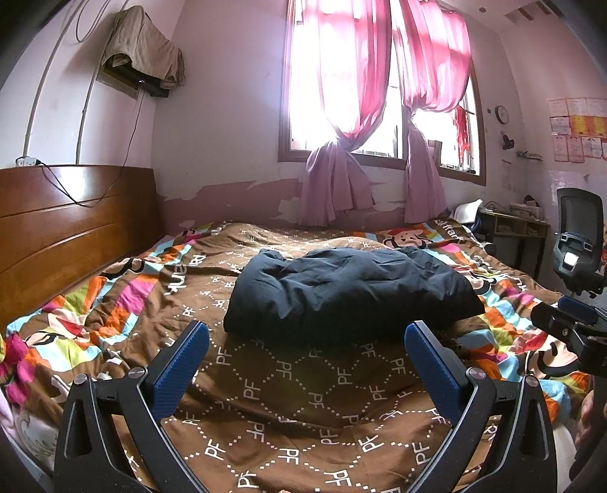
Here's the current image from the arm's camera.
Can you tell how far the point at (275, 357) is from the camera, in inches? ~14.7 in
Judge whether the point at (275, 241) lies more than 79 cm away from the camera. yes
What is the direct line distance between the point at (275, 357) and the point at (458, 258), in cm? ~105.7 cm
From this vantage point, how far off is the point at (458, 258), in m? ~1.001 m
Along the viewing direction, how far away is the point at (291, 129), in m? ~1.361 m
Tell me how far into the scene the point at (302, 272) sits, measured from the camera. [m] ~0.487 m
